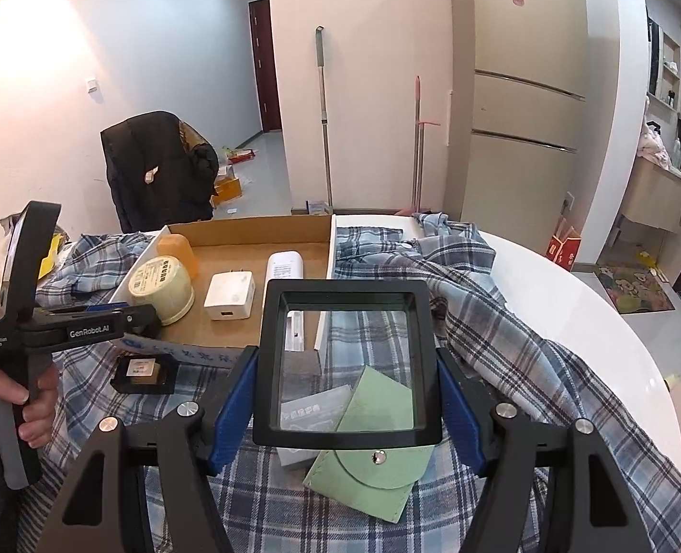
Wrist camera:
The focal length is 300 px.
Q: What's the length of the vector from the spot at pixel (x=395, y=72) to the spot at pixel (x=350, y=111)? Report lengths in metres.
A: roughly 0.33 m
Q: What's the range from the camera to the spot at pixel (x=350, y=111)? Report lengths in metres.
A: roughly 1.41 m
Q: Depth ordering question: the spot at pixel (x=225, y=104) in front of the spot at pixel (x=164, y=352) relative to the camera? (Y/N)
A: N
Q: The spot at pixel (x=268, y=209) — depth? Report lengths in metres.
A: roughly 2.03 m
Q: Give me the depth of the spot at pixel (x=453, y=91). Report lengths in metres.
A: roughly 1.18 m
